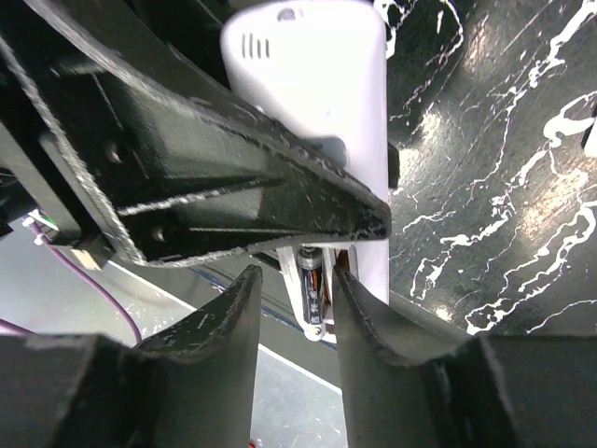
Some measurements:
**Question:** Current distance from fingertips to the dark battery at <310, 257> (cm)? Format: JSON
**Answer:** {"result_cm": 1.4}

